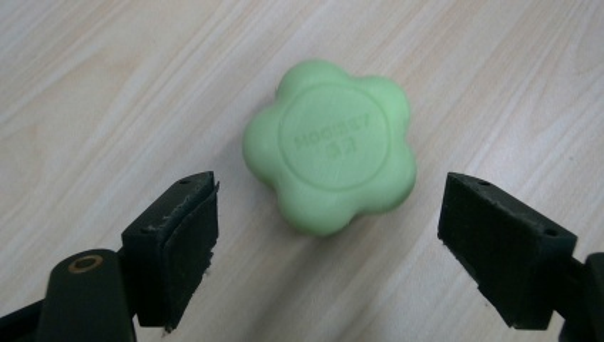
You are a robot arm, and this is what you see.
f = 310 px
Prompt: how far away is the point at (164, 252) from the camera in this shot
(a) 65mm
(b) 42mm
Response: (a) 65mm

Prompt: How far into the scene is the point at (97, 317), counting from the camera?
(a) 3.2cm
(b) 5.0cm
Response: (b) 5.0cm

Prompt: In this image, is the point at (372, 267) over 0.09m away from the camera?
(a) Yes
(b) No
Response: (a) Yes

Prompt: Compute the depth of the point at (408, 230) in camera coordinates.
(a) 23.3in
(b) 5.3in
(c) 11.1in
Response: (b) 5.3in

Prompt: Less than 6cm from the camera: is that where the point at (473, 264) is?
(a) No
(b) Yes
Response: (a) No

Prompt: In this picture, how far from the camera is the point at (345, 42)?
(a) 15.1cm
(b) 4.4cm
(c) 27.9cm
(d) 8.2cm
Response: (a) 15.1cm

